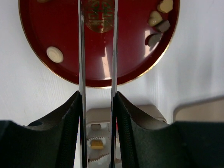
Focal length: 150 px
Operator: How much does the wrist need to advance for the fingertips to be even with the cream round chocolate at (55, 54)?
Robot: The forward offset of the cream round chocolate at (55, 54) from the gripper's fingertips along the tool axis is 154 millimetres.
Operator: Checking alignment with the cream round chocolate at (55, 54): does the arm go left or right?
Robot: With the gripper as reference, the cream round chocolate at (55, 54) sits to the left.
